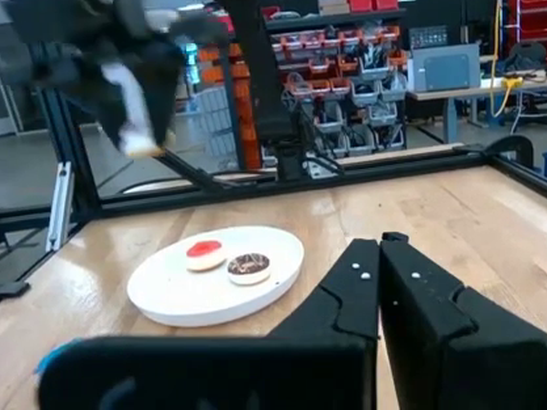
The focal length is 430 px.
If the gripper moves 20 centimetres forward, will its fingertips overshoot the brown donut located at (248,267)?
no
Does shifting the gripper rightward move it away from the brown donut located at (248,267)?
yes
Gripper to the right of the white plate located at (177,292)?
yes
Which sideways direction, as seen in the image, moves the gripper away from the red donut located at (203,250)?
right
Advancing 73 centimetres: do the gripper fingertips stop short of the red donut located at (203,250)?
no
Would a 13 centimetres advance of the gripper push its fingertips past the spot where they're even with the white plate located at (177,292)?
no
